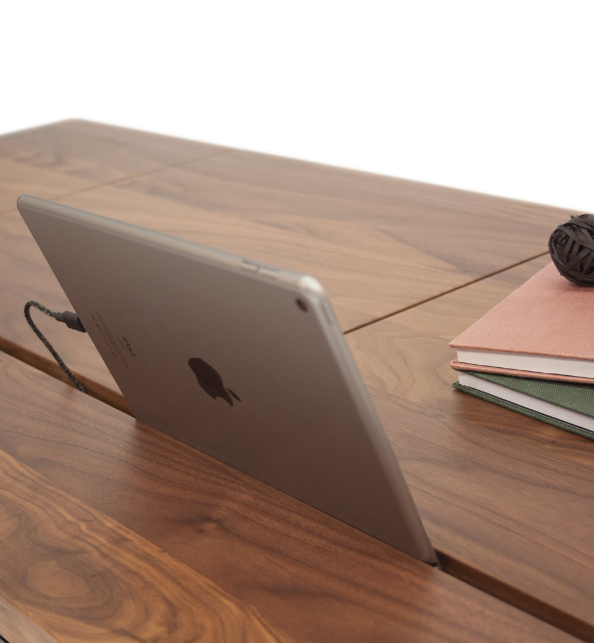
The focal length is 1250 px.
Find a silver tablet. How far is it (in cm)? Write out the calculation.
Pixel: (233, 365)
Edges: (24, 195), (435, 558)
Span in pixels = √((435 − 24)² + (558 − 195)²) = 548 px
Actual span ≈ 27.5 cm
Depth = focal length × actual span / span in pixels = 1250 × 27.5 / 548 = 62.7 cm
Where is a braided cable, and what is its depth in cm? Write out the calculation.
Pixel: (47, 342)
Edges: (29, 302), (82, 392)
Span in pixels = √((82 − 29)² + (392 − 302)²) = 104 px
Actual span ≈ 6.9 cm
Depth = focal length × actual span / span in pixels = 1250 × 6.9 / 104 = 82.9 cm
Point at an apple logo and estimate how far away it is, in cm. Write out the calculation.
Pixel: (211, 381)
Edges: (189, 358), (232, 405)
Span in pixels = √((232 − 189)² + (405 − 358)²) = 64 px
Actual span ≈ 3.3 cm
Depth = focal length × actual span / span in pixels = 1250 × 3.3 / 64 = 64.5 cm
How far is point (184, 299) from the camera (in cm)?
61.2
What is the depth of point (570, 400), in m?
0.71
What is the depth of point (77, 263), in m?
0.68
